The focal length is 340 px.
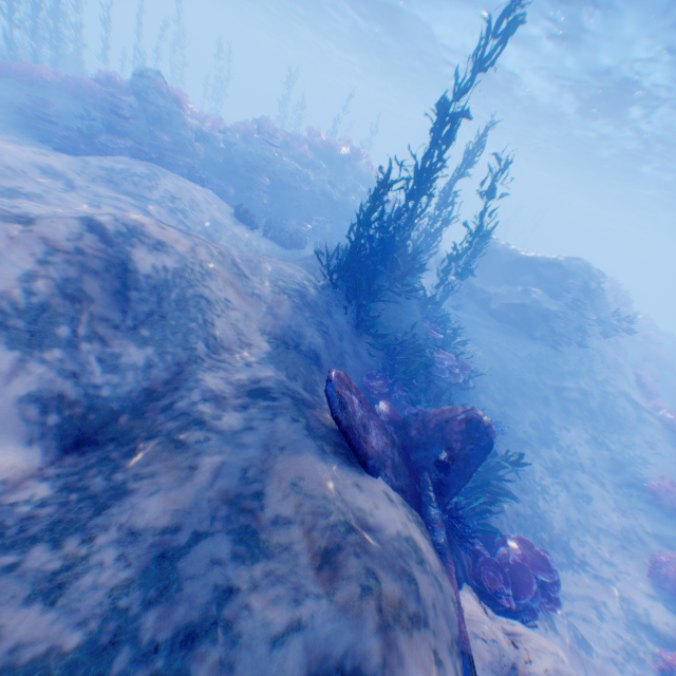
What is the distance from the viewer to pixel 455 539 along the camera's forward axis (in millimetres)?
5551

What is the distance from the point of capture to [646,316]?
92.4 ft

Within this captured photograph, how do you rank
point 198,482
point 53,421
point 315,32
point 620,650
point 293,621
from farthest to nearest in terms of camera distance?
1. point 315,32
2. point 620,650
3. point 53,421
4. point 198,482
5. point 293,621

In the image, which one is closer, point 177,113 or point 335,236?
point 177,113

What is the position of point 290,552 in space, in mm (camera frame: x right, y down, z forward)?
(-369, 1685, 2650)

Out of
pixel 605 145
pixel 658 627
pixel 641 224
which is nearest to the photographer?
pixel 658 627

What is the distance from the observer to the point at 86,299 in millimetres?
3822

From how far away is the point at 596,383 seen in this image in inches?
555

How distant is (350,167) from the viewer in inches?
810

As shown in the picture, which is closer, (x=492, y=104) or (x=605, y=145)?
(x=605, y=145)

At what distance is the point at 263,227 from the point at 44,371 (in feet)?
45.0

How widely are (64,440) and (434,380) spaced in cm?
905

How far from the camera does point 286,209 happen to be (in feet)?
58.6

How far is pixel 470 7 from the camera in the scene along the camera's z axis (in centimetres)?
1766

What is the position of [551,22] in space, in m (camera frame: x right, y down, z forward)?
(9.80, -14.44, 15.48)

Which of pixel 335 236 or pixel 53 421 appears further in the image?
pixel 335 236

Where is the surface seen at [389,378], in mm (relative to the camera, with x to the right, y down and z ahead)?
(1312, 1041, 8656)

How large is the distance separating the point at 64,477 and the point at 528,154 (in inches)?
2194

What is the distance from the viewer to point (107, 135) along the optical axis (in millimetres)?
11547

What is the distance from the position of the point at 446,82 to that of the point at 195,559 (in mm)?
41064

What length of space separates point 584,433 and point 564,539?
15.5 feet

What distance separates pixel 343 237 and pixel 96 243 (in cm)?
1553

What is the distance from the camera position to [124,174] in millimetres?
10008
